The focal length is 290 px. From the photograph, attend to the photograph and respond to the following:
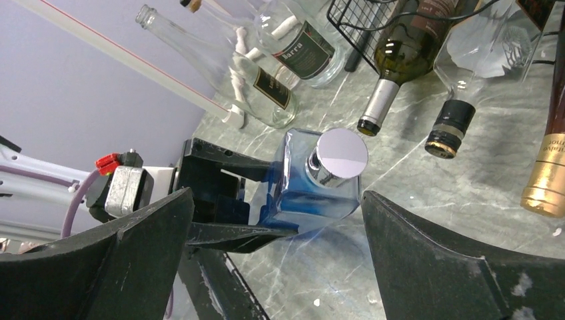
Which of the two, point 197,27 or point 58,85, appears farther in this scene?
point 197,27

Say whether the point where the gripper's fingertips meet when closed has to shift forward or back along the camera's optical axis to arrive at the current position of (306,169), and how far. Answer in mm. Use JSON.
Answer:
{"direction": "forward", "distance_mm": 49}

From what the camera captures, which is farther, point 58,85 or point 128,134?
point 128,134

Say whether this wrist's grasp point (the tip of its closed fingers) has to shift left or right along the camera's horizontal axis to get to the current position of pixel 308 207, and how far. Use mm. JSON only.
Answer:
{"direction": "right", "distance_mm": 21}

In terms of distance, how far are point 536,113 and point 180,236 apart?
0.35 meters

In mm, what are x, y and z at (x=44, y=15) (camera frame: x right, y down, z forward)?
(-370, -217, 436)

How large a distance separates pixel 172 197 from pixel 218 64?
0.39m

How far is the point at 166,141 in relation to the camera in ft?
2.89

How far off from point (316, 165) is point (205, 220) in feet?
0.61

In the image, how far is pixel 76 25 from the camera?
0.46m

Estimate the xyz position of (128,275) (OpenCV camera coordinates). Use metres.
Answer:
(-0.049, 0.036, 0.088)

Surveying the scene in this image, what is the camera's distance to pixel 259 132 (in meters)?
0.64

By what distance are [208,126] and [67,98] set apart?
347 millimetres

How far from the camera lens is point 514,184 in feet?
0.91

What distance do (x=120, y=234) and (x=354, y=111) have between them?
0.42 meters

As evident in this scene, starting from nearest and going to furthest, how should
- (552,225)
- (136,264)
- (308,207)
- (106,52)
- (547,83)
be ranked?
(136,264)
(308,207)
(552,225)
(547,83)
(106,52)

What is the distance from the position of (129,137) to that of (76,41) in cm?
26.2

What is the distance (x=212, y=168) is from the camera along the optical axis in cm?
32.4

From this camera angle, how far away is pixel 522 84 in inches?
12.01

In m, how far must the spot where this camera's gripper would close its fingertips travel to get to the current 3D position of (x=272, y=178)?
0.10

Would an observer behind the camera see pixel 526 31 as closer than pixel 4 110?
Yes

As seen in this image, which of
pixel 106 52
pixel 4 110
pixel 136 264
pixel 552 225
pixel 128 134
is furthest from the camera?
pixel 128 134

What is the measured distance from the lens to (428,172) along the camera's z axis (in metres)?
0.34

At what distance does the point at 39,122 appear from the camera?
698mm

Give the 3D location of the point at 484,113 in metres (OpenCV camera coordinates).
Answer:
(0.220, -0.050, 0.321)

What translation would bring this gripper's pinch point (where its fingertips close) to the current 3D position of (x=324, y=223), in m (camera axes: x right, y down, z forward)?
(0.037, 0.038, 0.103)

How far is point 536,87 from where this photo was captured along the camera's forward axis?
29.6 centimetres
